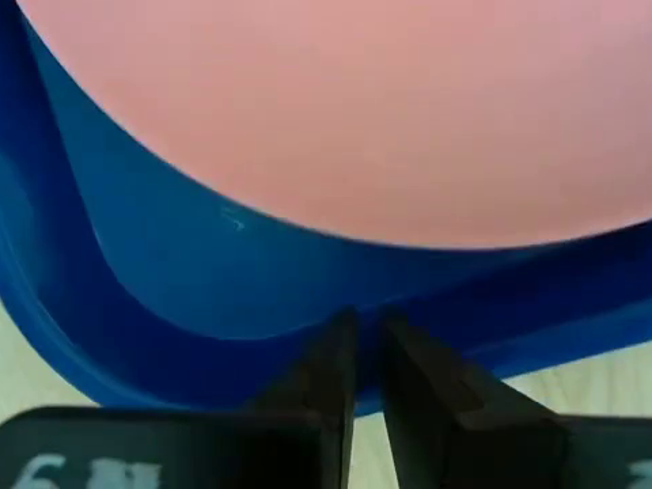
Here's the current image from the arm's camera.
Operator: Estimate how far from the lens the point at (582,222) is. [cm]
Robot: 10.2
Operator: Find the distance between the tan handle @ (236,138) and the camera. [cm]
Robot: not in this picture
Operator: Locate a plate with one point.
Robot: (431,110)
